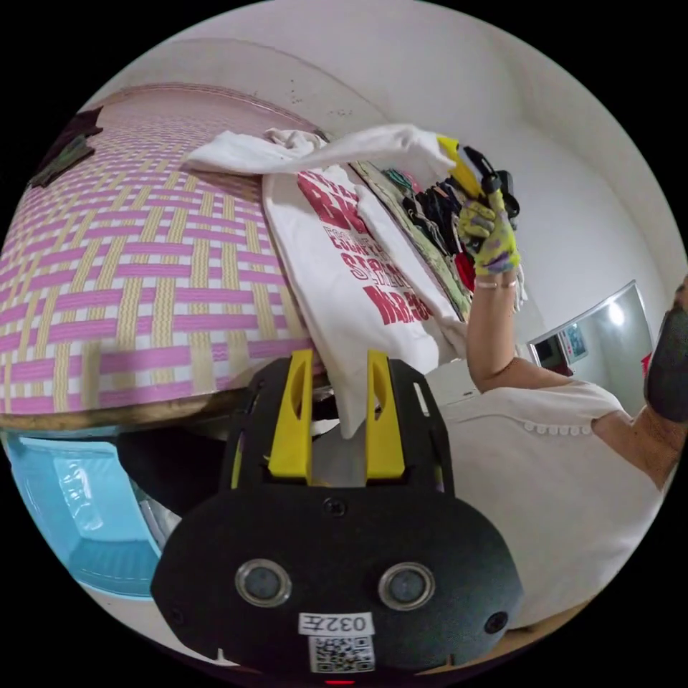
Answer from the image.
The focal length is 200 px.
Answer this for the image: point column 287, row 448 closer to the camera than point column 201, row 237? Reply YES or NO. YES
Give me the depth of point column 276, row 417. Give it in millimetres. 79 millimetres
Which lies at a shorter distance from the camera: point column 453, row 390 or point column 387, row 367? Point column 387, row 367
Quick one: depth of point column 274, row 516 (millimetres)? 43 millimetres
Can you tell how far point column 274, row 384 is from the camera (millimetres)? 94 millimetres
Let me check the distance from point column 276, row 417 to point column 453, row 390. Give it in millimetres. 1870 millimetres
Roughly how far is point column 274, row 516 from point column 387, row 367 in the actual scene (millimetres)? 85 millimetres
